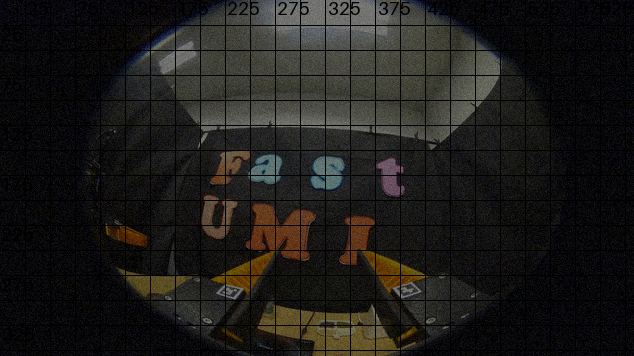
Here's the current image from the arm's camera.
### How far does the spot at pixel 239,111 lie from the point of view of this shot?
208.9 centimeters

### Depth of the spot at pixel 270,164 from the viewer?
89.7 centimeters

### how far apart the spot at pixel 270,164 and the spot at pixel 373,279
89.1 centimeters

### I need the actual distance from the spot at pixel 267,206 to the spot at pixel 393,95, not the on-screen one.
284.1 centimeters

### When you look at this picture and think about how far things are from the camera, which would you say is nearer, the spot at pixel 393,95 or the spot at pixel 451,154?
the spot at pixel 451,154

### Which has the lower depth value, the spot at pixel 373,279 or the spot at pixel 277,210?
the spot at pixel 373,279

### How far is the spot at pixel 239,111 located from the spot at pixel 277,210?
222.9 centimeters

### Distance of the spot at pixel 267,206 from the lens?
78.6 centimeters

